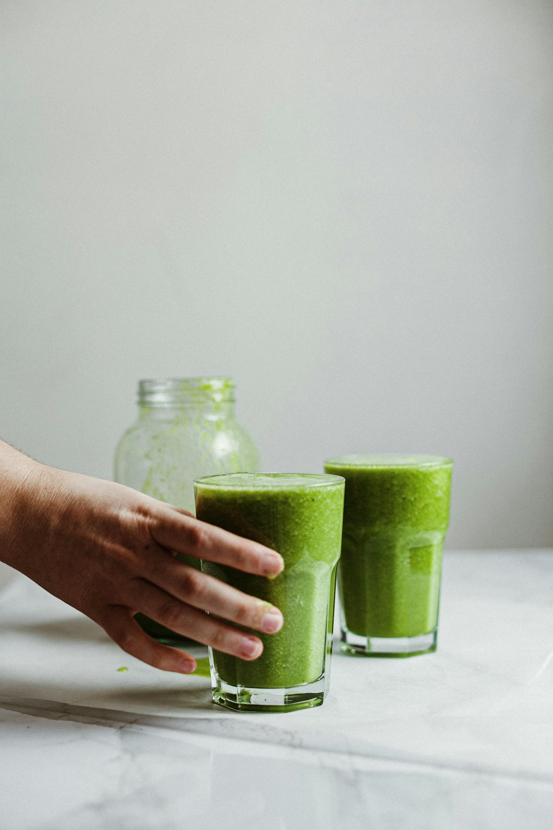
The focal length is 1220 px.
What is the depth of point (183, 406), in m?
0.99
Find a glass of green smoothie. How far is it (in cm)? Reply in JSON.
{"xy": [292, 591], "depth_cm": 76.7}
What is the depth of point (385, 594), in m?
0.88
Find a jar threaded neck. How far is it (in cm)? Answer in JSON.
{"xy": [186, 391], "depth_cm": 98.6}
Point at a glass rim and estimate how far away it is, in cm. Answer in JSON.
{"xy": [269, 481], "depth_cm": 78.4}
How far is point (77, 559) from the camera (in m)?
0.79
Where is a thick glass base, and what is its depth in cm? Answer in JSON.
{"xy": [268, 696], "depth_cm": 77.5}
